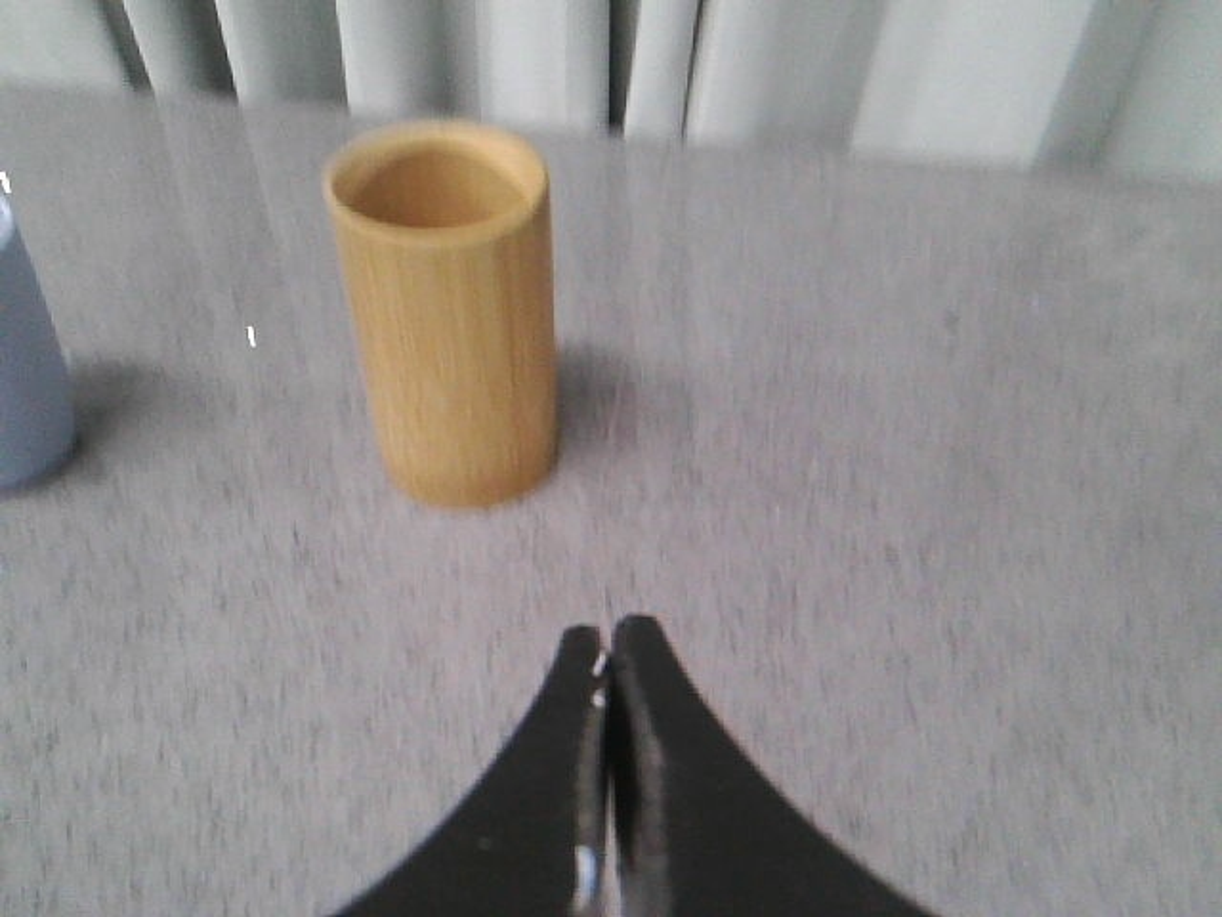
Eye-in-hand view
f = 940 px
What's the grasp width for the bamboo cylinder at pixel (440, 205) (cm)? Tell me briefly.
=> Somewhere near 7.2 cm.
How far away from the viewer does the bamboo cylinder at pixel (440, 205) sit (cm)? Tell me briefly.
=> Roughly 37.8 cm from the viewpoint.
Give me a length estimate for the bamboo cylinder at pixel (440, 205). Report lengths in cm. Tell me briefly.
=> I make the bamboo cylinder at pixel (440, 205) about 15.2 cm.
